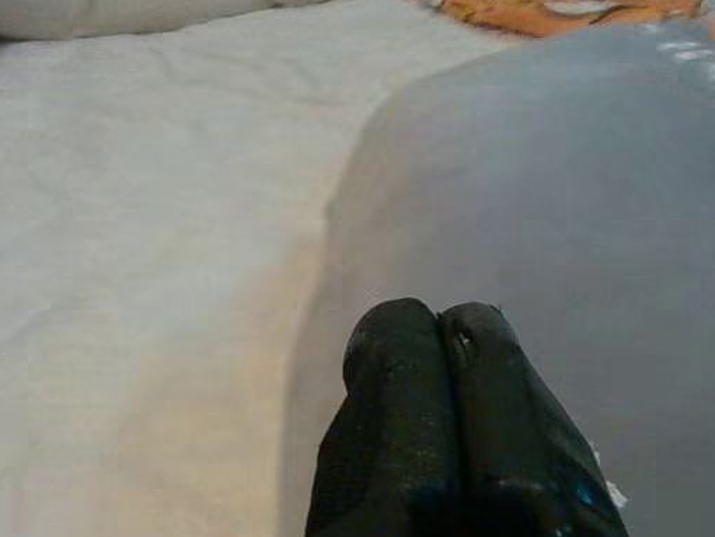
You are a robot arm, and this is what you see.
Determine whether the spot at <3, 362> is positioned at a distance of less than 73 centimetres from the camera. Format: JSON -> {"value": true}
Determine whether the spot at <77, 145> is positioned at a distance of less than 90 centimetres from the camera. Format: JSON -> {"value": true}
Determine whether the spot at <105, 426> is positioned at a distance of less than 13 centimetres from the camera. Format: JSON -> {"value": false}
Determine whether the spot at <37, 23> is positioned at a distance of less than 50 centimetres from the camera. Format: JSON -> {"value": false}
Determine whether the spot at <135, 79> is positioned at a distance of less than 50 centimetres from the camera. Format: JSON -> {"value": false}
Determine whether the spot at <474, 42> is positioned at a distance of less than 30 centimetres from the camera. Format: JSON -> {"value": false}
